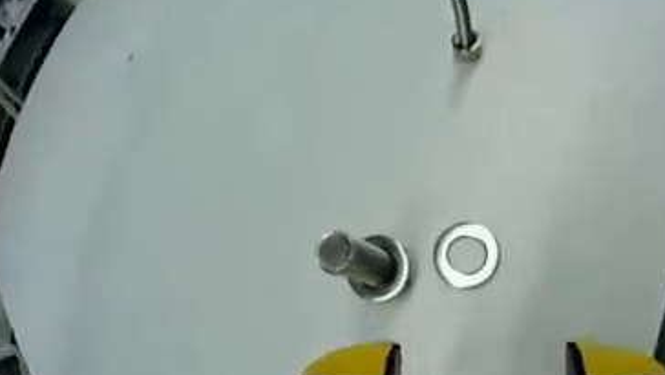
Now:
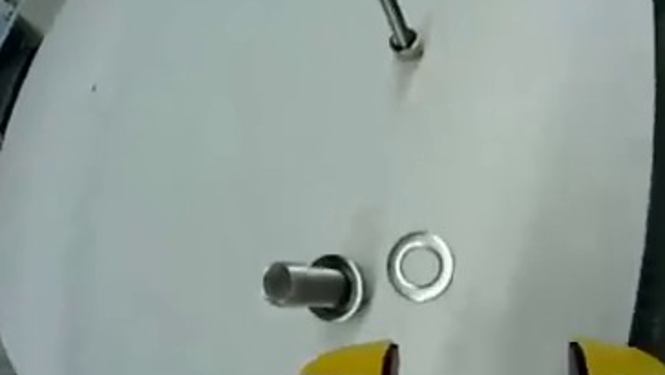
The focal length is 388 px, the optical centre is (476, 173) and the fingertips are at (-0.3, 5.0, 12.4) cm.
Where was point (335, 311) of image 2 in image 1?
[377, 290]
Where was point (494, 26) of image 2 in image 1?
[549, 37]
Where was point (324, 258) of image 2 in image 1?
[373, 237]
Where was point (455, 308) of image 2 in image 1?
[494, 300]
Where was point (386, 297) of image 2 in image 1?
[429, 281]
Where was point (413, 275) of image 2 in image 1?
[459, 262]
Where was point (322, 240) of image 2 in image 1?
[370, 220]
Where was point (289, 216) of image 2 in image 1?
[337, 196]
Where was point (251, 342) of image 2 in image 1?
[279, 323]
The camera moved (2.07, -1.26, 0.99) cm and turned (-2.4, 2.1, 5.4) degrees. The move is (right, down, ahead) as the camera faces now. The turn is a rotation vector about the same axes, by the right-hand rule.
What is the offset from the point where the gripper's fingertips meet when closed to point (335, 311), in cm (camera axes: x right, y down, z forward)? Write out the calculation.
Same point in image 1: (377, 290)
Lens distortion: too large to triangulate
Estimated depth ≈ 19.5 cm
Right of the camera ≈ -7.8 cm
Down from the camera ≈ 7.6 cm
From the fingertips = (right, down, depth) - fingertips = (-7.8, 7.6, 19.5) - (-0.3, 5.0, 12.4) = (-7.5, 2.6, 7.1) cm
Between the fingers? no
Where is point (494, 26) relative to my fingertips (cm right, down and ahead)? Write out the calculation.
Same point in image 1: (549, 37)
Lens distortion: too large to triangulate
Estimated depth ≈ 24.9 cm
Right of the camera ≈ 1.2 cm
Down from the camera ≈ -9.9 cm
From the fingertips = (right, down, depth) - fingertips = (1.2, -9.9, 24.9) - (-0.3, 5.0, 12.4) = (1.5, -14.9, 12.5) cm
Between the fingers? no
